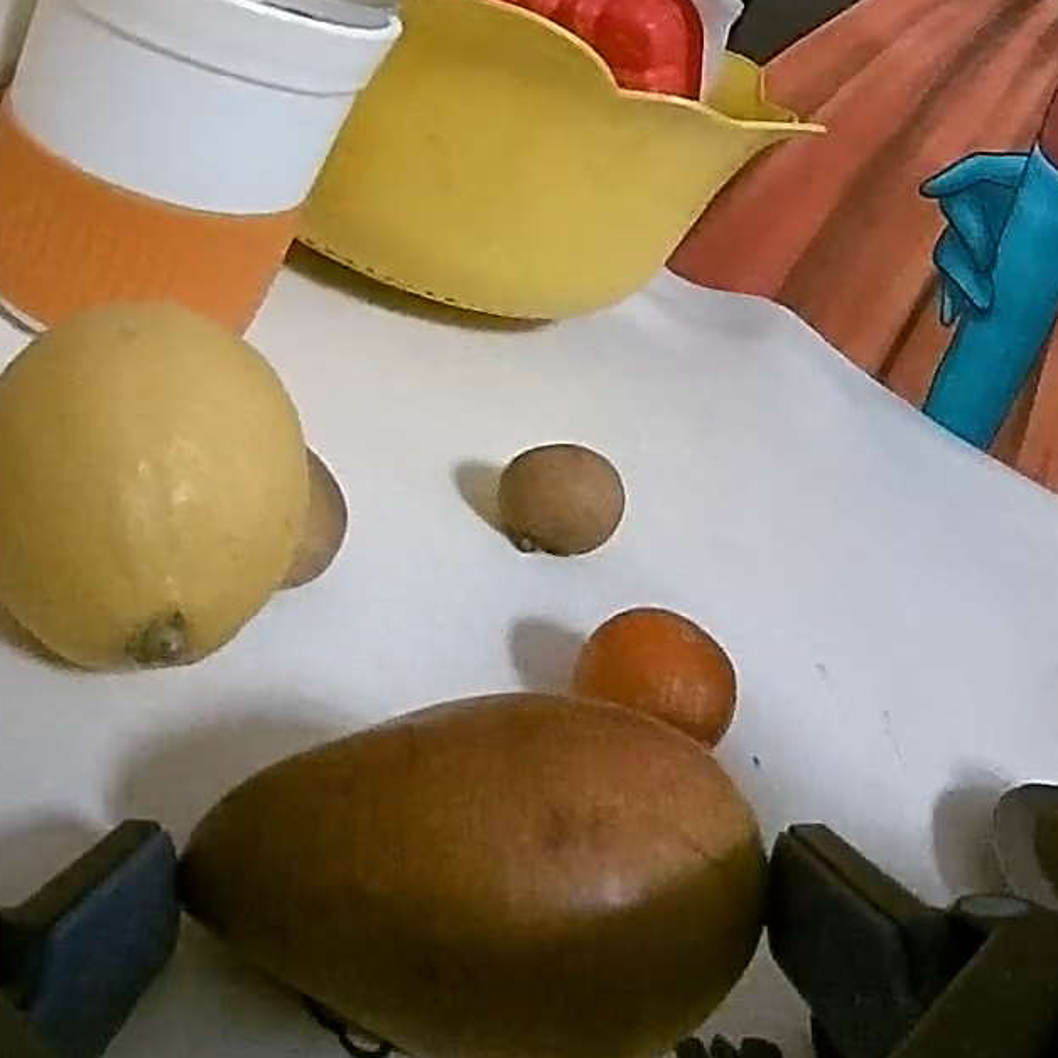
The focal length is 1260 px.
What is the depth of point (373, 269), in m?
0.36
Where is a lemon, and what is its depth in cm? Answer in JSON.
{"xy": [134, 481], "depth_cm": 17.5}
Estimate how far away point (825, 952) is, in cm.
13.2
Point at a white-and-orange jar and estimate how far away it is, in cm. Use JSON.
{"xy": [176, 118], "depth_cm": 24.7}
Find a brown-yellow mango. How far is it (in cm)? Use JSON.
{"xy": [480, 895], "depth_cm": 13.4}
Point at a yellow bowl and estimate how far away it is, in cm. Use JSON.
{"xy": [513, 203], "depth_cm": 34.3}
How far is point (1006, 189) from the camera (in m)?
0.75
